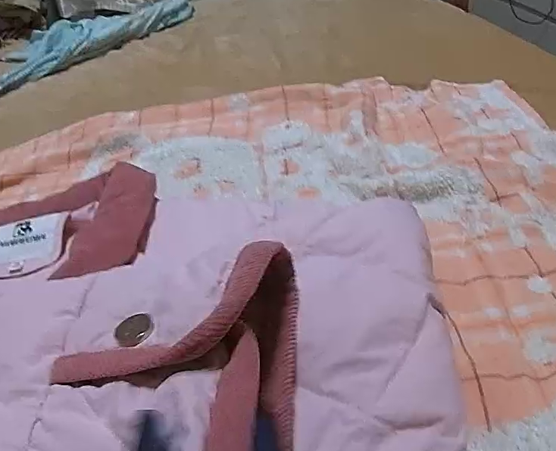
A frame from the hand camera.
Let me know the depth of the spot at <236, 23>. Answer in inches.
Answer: Roughly 38.1 in.
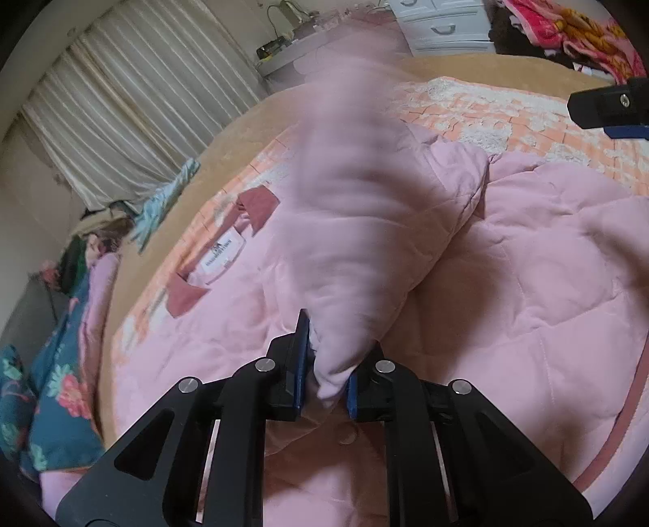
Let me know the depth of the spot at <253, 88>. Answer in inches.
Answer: Roughly 85.8 in.
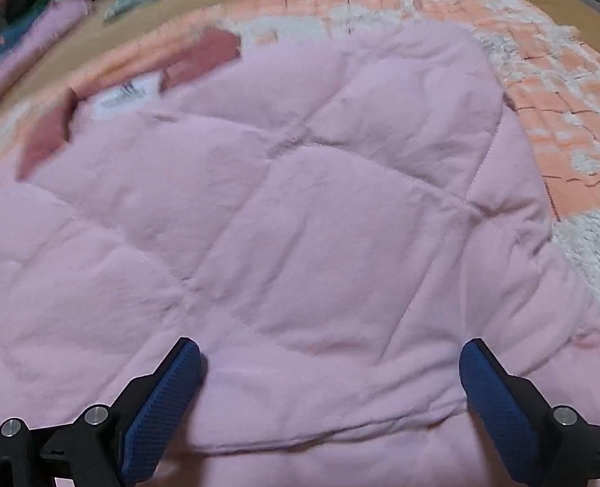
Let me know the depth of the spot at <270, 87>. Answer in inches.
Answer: Roughly 5.8 in.
